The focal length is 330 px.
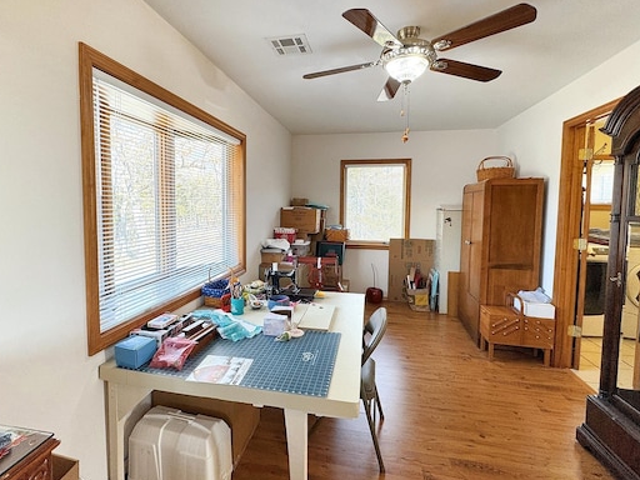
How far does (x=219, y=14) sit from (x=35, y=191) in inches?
51.0

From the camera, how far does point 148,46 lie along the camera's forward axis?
1.63 m

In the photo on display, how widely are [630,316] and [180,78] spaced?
9.53ft

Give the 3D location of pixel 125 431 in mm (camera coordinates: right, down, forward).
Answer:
(-979, 956, 1630)

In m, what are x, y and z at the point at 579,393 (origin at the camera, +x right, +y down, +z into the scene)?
(1.98, 1.17, 2.71)

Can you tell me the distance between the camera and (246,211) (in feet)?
10.1

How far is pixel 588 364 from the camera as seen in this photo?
3149 millimetres

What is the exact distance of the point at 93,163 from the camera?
4.37 ft

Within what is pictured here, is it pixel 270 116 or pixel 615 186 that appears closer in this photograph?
pixel 615 186

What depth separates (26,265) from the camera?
111cm

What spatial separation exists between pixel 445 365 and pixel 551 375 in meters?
0.85

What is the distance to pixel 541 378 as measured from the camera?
9.55 ft

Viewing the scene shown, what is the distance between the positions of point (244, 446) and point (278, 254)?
191 centimetres

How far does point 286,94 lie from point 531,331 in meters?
3.10

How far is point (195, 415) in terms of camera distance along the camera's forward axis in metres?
1.64

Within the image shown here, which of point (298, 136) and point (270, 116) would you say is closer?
point (270, 116)

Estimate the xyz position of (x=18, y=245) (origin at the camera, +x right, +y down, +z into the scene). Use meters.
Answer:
(-1.05, 0.02, 1.08)

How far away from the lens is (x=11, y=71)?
1.01 meters

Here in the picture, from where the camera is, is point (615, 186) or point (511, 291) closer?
point (615, 186)

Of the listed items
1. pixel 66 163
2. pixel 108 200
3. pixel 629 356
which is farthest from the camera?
pixel 629 356

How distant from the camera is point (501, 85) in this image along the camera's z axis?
2.87m

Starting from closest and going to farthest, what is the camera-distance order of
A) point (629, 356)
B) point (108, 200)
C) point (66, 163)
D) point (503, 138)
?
1. point (66, 163)
2. point (108, 200)
3. point (629, 356)
4. point (503, 138)

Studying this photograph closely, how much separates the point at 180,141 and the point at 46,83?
94 cm
